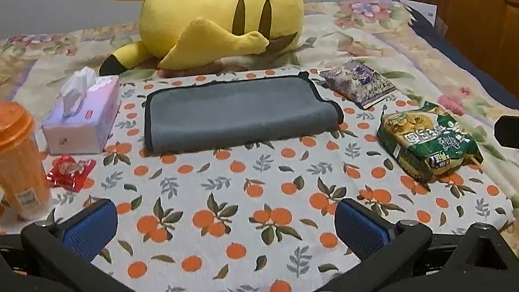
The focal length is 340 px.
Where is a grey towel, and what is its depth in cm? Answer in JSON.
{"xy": [232, 116], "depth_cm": 54.0}
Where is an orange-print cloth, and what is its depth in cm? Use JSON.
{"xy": [225, 209], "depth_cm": 39.5}
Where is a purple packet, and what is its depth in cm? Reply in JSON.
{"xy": [360, 82], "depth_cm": 60.5}
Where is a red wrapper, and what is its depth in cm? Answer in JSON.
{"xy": [71, 170], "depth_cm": 43.4}
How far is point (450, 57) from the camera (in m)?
0.840
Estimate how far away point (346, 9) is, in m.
1.093
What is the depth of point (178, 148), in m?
0.485
